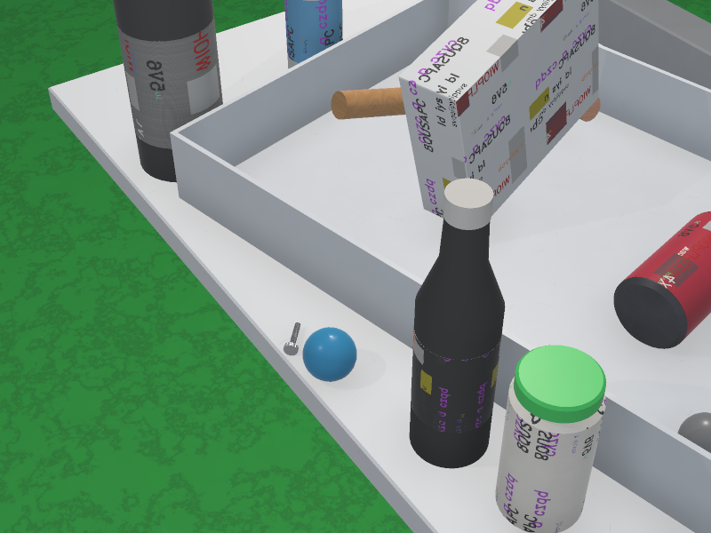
Prompt: Does the jar near (550, 438) lie beyond 1600 mm of the camera? (Y/N)
Response: N

Prompt: Tell me the distance between the bottle near (457, 335) and the point at (265, 100). [mm] Leave out the unit.
Response: 440

Prompt: Range to the ball near (330, 354) (mm)? Leave out the unit.
Response: 823

Prompt: How far does the bottle near (457, 335) lie from the point of view of this shot (mm)? Leave out the unit.
Response: 695

Prompt: the depth at the box near (499, 92) (mm)? Leave out the unit.
Response: 877

Prompt: depth of the point at (334, 125)
[mm] Leave out the unit.
Response: 1116

Prompt: Pick the farther one: the point at (459, 11) or the point at (568, 64).
Response: point at (459, 11)

